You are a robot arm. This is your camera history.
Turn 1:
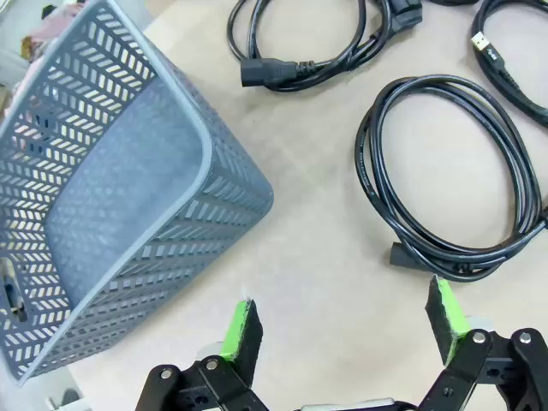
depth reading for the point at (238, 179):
17.1 cm
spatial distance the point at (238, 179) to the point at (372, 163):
10.0 cm
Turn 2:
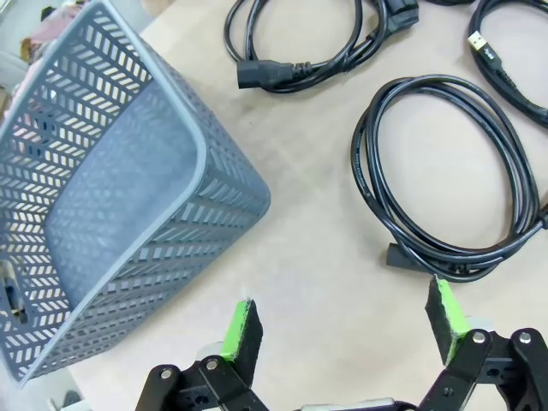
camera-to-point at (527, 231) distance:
16.9 cm
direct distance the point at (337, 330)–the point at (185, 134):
22.2 cm
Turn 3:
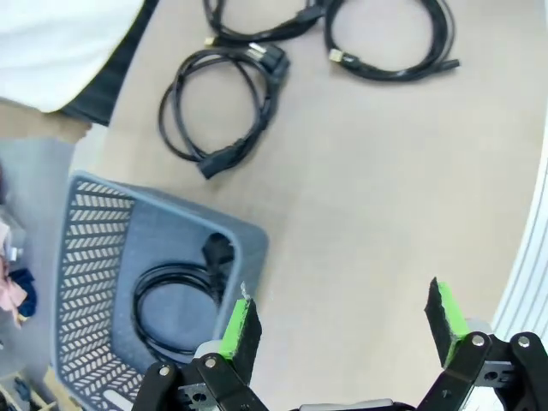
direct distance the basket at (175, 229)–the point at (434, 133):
34.0 cm
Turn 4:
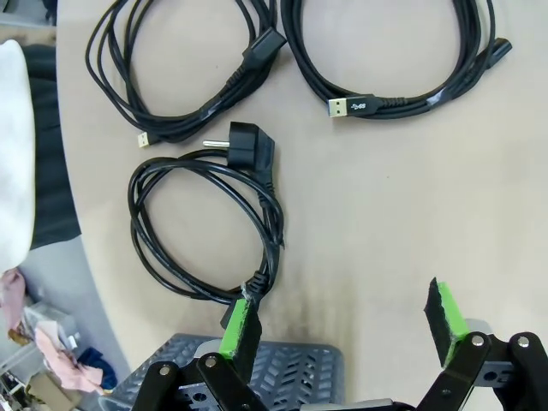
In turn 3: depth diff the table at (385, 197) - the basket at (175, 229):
-5.9 cm
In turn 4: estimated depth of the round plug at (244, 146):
22.1 cm
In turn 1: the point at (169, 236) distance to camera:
15.0 cm
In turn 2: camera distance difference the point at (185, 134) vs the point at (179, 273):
6.4 cm
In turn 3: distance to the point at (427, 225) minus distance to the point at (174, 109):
-6.2 cm
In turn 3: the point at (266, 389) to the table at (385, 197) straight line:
28.8 cm
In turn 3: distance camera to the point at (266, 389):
36.6 cm
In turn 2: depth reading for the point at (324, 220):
23.9 cm
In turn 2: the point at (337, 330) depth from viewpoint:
22.5 cm
